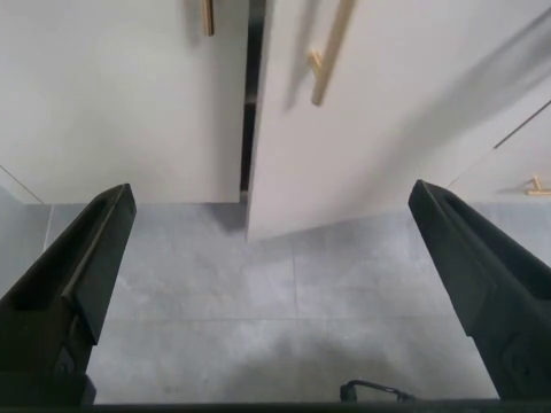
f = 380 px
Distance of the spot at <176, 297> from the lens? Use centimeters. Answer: About 77.7 cm.
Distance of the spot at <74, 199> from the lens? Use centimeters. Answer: About 69.0 cm.
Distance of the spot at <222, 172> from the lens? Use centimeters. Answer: About 65.4 cm.
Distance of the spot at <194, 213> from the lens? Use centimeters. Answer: About 86.1 cm.
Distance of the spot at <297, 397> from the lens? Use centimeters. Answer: About 73.5 cm.
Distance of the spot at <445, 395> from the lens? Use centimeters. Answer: About 77.7 cm.
